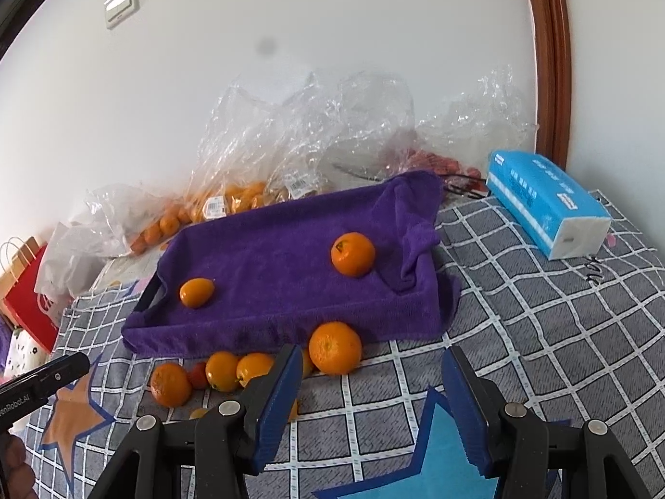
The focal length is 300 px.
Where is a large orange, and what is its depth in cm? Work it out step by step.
Location: (335, 346)
Edges: (308, 347), (361, 347)
Size in the image = 361 - 308 = 53 px
Actual size ~ 4.0 cm
Depth = focal length * actual size / size in the image = 300 * 4.0 / 53 = 22.6 cm
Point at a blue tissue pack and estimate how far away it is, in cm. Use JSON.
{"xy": [562, 218], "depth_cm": 23.0}
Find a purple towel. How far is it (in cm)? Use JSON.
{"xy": [268, 259], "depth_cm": 33.8}
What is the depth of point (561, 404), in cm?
15.7
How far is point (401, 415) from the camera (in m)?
0.187
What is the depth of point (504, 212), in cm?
31.9
